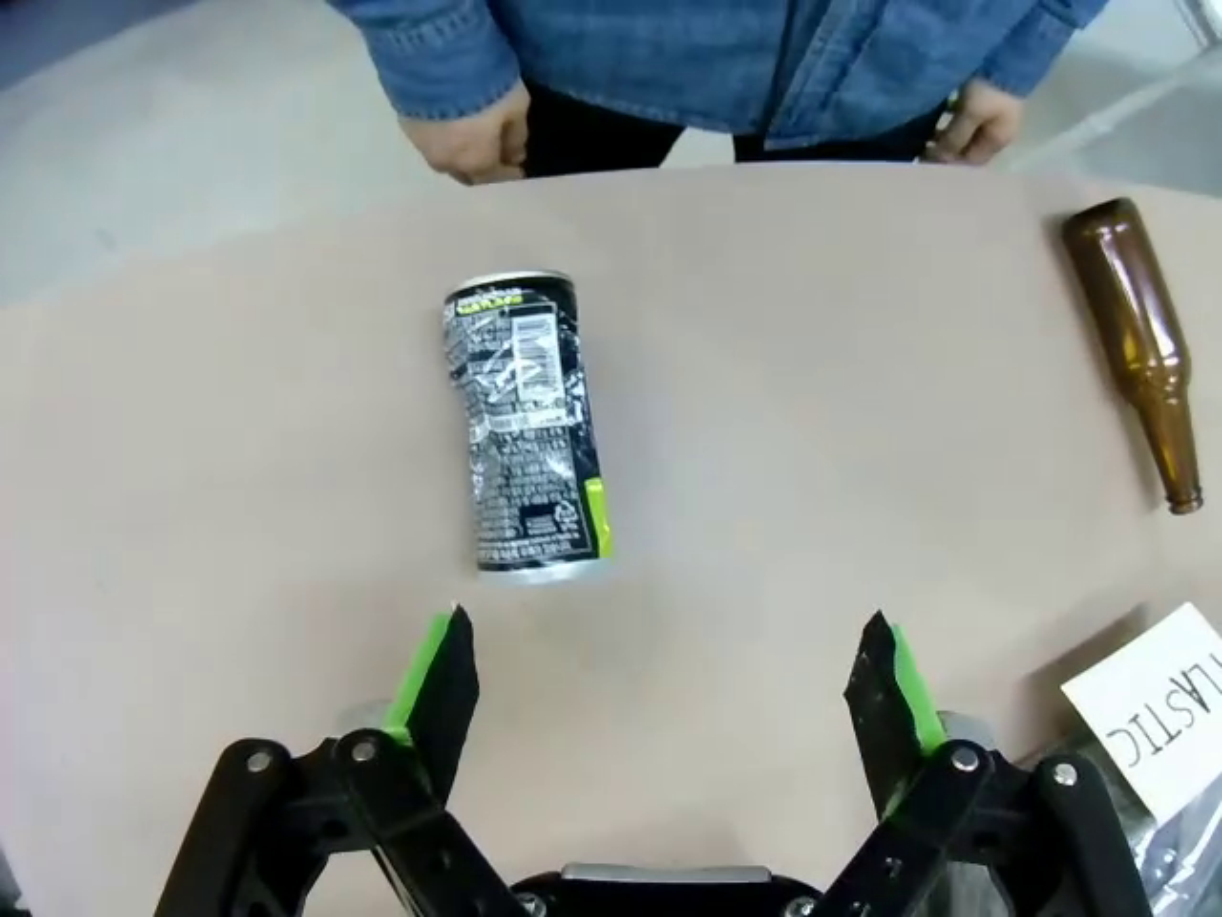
1. Can you estimate how long the can at <510, 323> is?
A: 12 in
B: 7 in
C: 4 in
D: 19 in
C
2. need width of the can at <510, 323>
A: 2 in
B: 3 in
C: 5 in
A
3. I'd like to know the distance between the brown bottle at <1104, 237> and the can at <510, 323>.
A: 13 in
B: 3 in
C: 6 in
D: 1 in
A
